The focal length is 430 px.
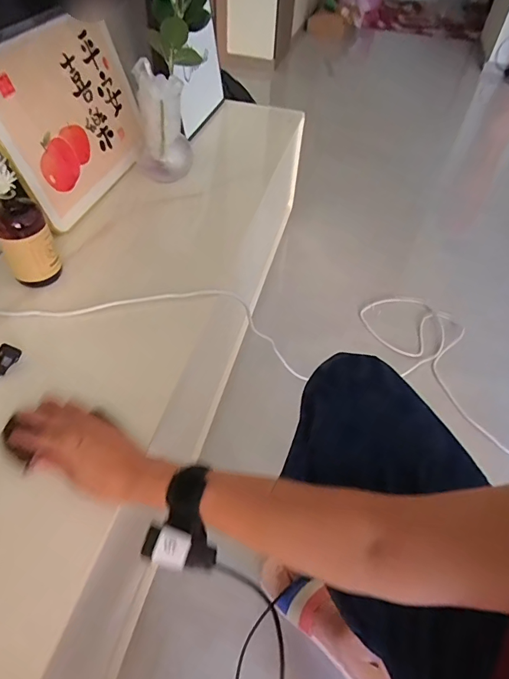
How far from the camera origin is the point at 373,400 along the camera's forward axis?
1.407 ft

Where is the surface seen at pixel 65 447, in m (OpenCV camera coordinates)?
(-0.212, 0.121, 0.485)

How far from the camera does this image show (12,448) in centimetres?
50.5

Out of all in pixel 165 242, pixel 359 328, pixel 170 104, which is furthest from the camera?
pixel 359 328

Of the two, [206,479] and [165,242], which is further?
[165,242]

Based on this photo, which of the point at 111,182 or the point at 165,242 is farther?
the point at 165,242

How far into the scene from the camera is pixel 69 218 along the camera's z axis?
2.812 feet

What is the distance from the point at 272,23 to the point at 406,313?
1.898m

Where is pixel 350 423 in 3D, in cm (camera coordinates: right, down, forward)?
(9.3, 8.1, 42.1)

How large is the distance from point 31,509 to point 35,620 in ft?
0.350

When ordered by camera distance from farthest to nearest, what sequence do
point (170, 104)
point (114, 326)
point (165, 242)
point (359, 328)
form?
point (359, 328)
point (165, 242)
point (170, 104)
point (114, 326)

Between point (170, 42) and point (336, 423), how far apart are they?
72.9 centimetres

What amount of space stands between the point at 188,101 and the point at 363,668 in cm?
132.2

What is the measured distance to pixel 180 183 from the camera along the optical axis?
0.970 m

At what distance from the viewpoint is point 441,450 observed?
416 mm

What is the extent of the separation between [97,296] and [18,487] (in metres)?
0.590

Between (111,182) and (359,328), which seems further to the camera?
(359,328)

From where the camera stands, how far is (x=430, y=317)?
4.026ft

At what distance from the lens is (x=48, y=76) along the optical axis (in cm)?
78.2

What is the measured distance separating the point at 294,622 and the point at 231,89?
1411mm

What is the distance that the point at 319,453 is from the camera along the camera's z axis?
0.430 meters

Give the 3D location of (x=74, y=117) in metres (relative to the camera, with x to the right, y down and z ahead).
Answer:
(-0.341, -0.420, 0.821)

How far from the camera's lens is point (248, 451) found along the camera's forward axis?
1.040 meters
